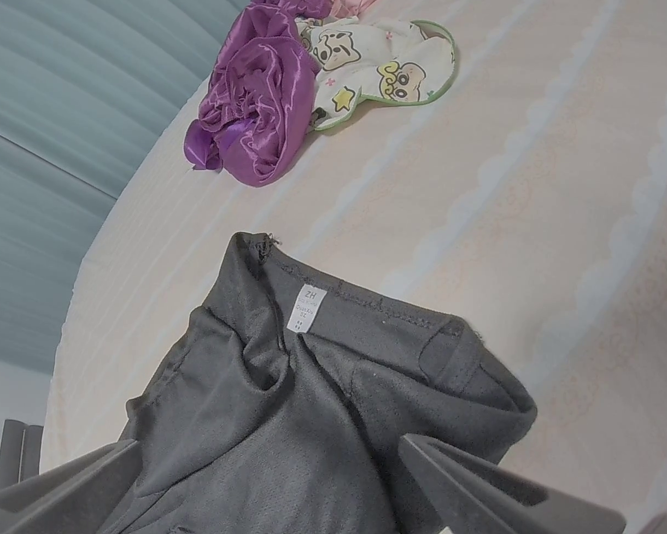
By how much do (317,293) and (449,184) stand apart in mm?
103

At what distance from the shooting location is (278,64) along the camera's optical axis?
0.753 ft

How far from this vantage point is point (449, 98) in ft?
0.65

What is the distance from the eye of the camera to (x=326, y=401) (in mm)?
130

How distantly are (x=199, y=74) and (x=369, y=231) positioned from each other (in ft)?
5.04

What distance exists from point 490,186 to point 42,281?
2.10m

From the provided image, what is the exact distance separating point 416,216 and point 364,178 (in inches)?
2.21

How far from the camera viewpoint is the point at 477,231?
145mm

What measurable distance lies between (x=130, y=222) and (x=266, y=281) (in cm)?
64.7

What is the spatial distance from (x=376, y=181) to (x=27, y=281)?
207.2 centimetres

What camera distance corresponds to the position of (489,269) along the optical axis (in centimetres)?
13.3

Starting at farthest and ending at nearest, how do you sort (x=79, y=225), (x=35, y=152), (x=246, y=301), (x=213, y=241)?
(x=79, y=225) → (x=35, y=152) → (x=213, y=241) → (x=246, y=301)

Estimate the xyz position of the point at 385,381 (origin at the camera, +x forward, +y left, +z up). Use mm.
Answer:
(126, -26, -51)

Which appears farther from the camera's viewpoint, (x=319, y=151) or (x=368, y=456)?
(x=319, y=151)

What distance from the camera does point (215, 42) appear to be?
114.5cm

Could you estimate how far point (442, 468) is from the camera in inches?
2.69

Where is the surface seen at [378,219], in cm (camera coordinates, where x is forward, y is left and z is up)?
(18.3, -2.9, 3.0)

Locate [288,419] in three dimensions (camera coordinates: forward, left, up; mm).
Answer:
(134, 21, -79)

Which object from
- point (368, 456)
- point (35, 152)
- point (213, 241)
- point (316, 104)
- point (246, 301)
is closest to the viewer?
point (368, 456)

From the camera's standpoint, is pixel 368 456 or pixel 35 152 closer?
pixel 368 456

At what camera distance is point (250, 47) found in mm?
248

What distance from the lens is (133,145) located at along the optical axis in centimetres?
117.1

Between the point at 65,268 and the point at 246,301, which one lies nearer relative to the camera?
the point at 246,301
